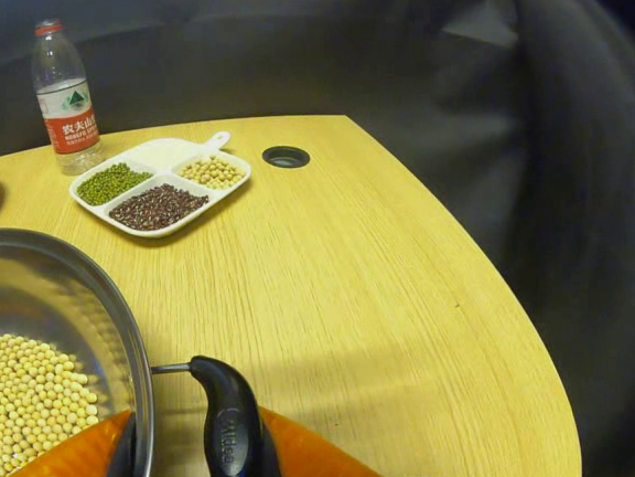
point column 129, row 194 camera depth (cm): 29
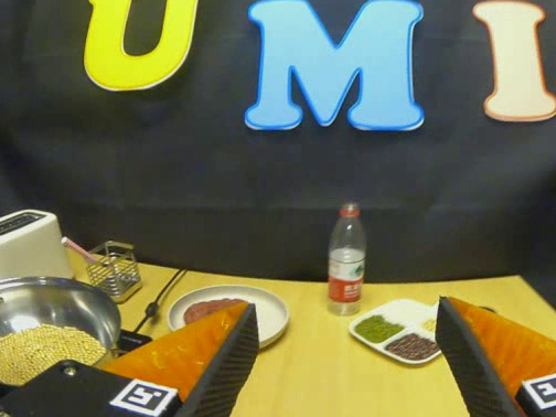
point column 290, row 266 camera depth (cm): 66
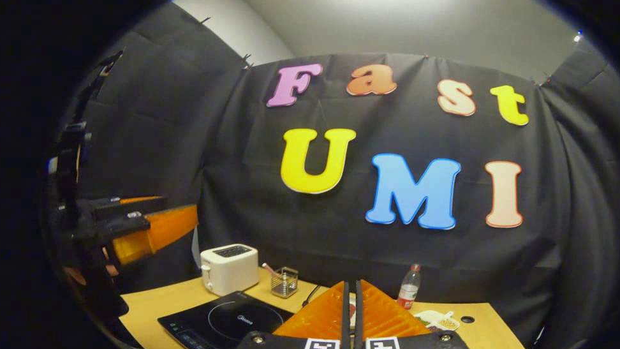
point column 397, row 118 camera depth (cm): 76
